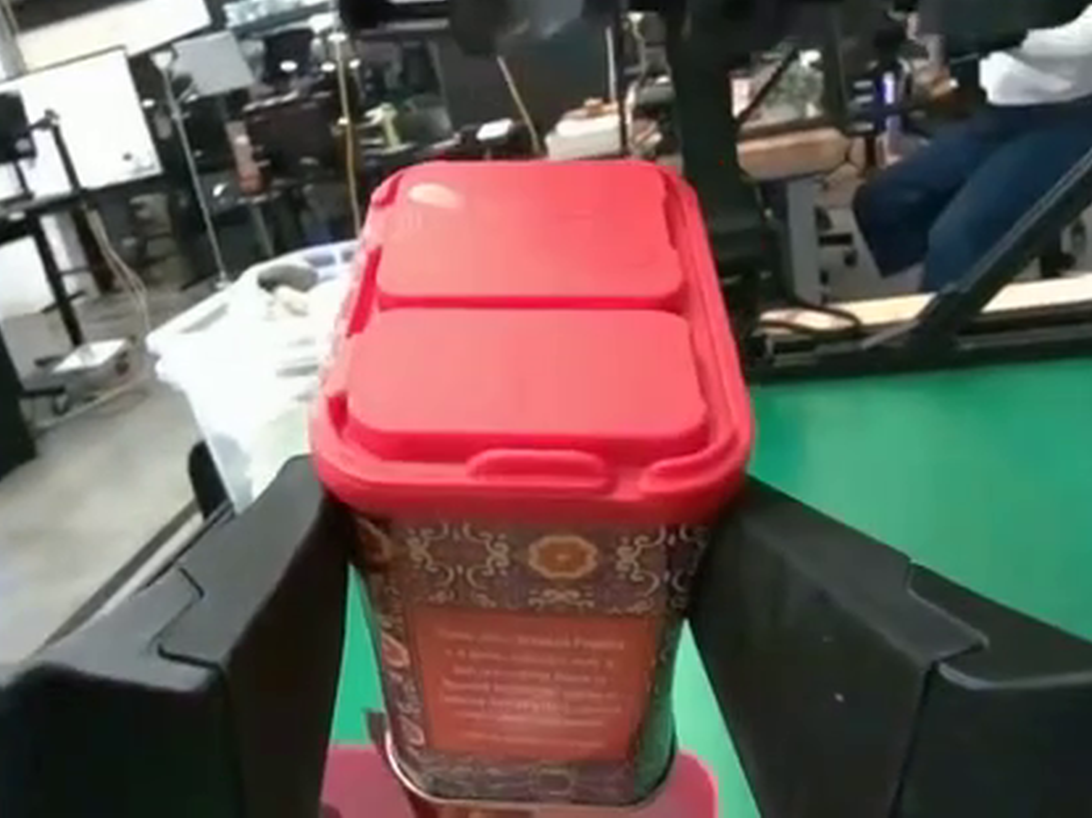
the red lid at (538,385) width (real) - 44 millimeters
